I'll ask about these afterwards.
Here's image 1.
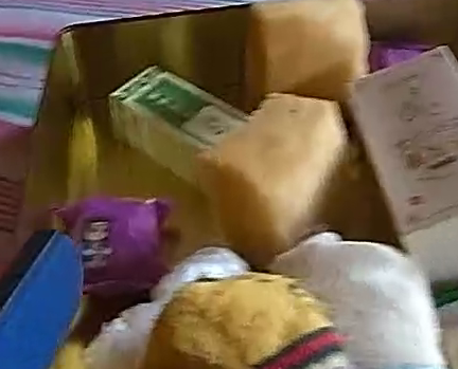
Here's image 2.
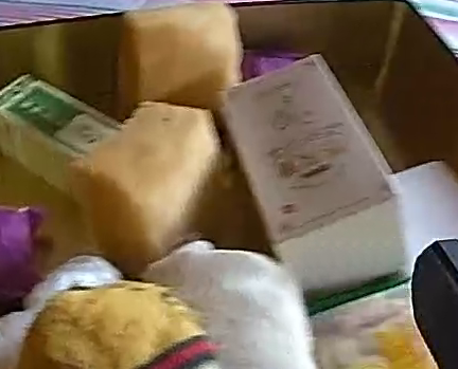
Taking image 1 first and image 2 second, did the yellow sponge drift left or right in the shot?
Left.
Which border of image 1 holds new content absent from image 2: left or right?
Left.
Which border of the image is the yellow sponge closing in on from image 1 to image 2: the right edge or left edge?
Left edge.
